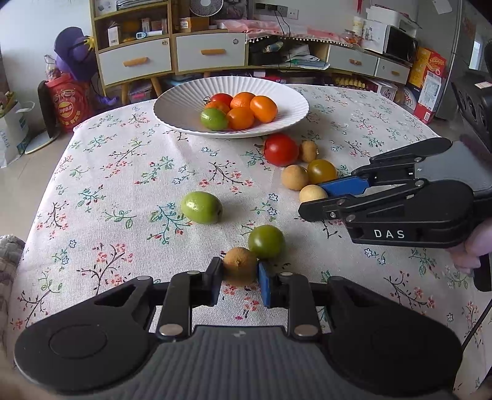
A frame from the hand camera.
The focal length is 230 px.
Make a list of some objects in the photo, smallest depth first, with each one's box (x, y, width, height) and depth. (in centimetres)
green tomato: [248, 225, 37, 34], 15.8 cm
green oval fruit: [181, 191, 41, 33], 18.4 cm
green tomato: [307, 159, 30, 25], 22.0 cm
red tomato: [264, 133, 35, 33], 23.4 cm
green tomato: [200, 108, 28, 23], 25.2 cm
orange tomato: [250, 96, 28, 27], 26.3 cm
orange tomato: [227, 107, 28, 23], 26.5 cm
orange tomato: [204, 101, 26, 13], 27.6 cm
orange tomato: [230, 92, 25, 17], 28.0 cm
red tomato: [210, 93, 23, 14], 29.9 cm
white plate: [153, 76, 156, 62], 29.9 cm
red chip canister: [45, 73, 48, 59], 90.0 cm
purple plastic object: [96, 94, 23, 12], 98.9 cm

